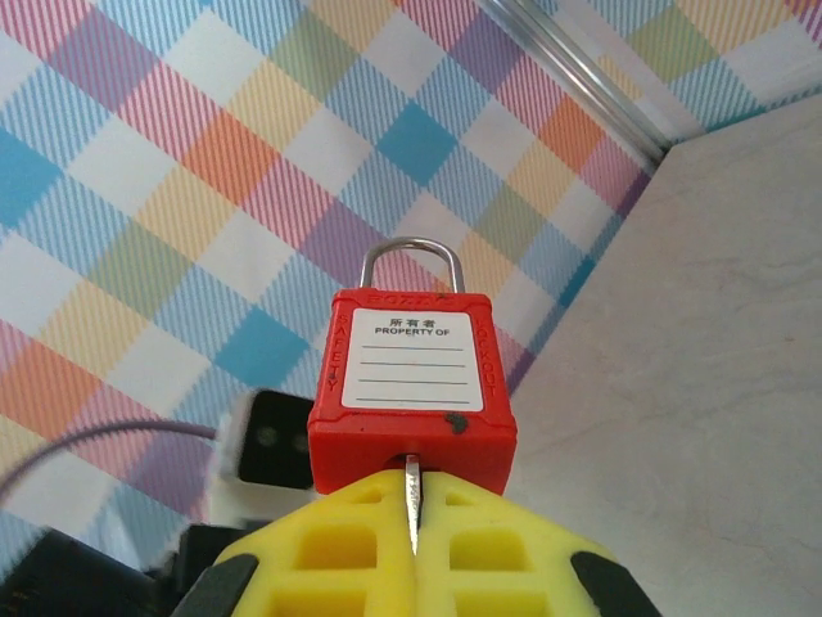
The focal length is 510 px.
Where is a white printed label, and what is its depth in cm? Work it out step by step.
Pixel: (412, 359)
Opposite edges: (348, 358), (475, 361)
Span in pixels = √((475 - 348)² + (361 - 358)²) = 127 px
Actual span ≈ 2.6 cm
Depth = focal length × actual span / span in pixels = 510 × 2.6 / 127 = 10.4 cm
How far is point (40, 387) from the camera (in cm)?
57.4
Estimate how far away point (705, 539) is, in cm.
34.6
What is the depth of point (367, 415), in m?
0.09
